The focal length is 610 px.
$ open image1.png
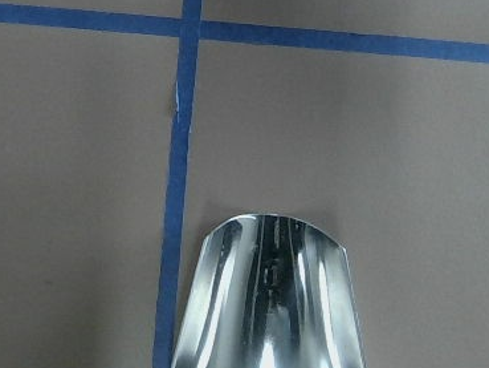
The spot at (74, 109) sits 32 cm from the camera.
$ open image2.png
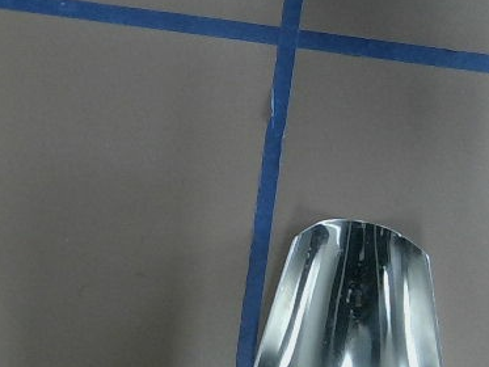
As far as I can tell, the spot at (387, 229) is 32 cm from the camera.
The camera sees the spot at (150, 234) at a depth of 33 cm.
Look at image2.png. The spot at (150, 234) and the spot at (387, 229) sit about 13 cm from each other.
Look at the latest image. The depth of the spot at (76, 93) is 34 cm.
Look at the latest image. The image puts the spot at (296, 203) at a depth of 33 cm.
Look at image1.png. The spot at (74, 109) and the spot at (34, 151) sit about 3 cm from each other.
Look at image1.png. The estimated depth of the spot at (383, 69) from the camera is 33 cm.
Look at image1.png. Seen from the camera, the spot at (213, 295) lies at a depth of 31 cm.
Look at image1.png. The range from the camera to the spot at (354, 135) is 33 cm.
